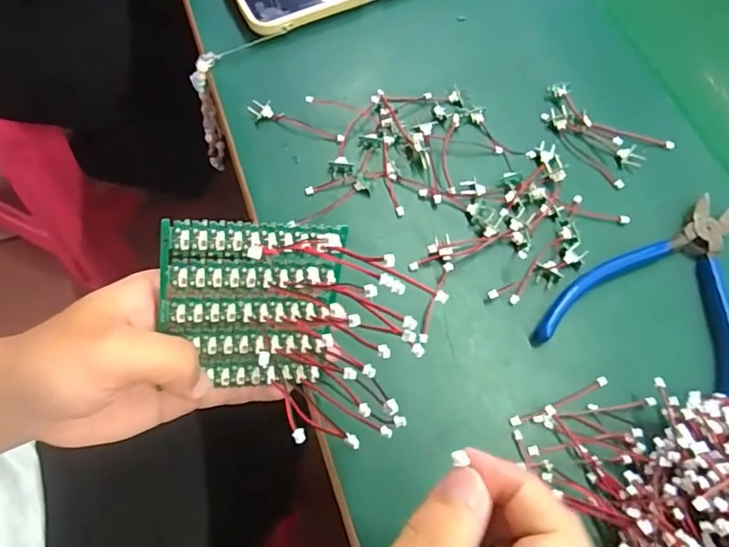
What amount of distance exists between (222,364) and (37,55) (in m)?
0.461

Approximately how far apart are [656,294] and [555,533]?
0.707ft

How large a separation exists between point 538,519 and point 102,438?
19.7 cm

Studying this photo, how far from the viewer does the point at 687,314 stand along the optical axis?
13.55 inches

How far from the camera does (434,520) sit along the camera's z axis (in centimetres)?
18.7

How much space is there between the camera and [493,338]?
0.325 meters

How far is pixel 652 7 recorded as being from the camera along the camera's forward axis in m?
0.927

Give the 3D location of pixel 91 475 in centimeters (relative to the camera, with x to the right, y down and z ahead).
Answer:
(-23.0, 17.0, 45.5)

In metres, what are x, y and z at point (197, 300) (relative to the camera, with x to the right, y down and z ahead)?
(-0.076, 0.012, 0.247)

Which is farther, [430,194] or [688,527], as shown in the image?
[430,194]

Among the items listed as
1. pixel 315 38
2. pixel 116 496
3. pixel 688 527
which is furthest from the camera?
pixel 116 496

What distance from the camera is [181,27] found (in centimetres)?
52.3

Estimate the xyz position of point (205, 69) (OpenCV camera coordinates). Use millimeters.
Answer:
(-114, -146, 384)

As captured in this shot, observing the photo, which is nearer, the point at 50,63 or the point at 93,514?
the point at 93,514

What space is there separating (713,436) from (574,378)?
2.55 inches

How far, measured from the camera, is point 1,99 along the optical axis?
0.597 metres

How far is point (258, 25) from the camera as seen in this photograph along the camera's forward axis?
15.25 inches

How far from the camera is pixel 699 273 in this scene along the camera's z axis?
0.351m

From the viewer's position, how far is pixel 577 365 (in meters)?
0.323

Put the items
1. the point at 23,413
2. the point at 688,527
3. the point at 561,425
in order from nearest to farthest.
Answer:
the point at 23,413, the point at 688,527, the point at 561,425

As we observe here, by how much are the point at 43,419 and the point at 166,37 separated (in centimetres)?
42.3

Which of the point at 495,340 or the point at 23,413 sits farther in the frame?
the point at 495,340

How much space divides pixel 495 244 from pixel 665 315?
0.339 ft
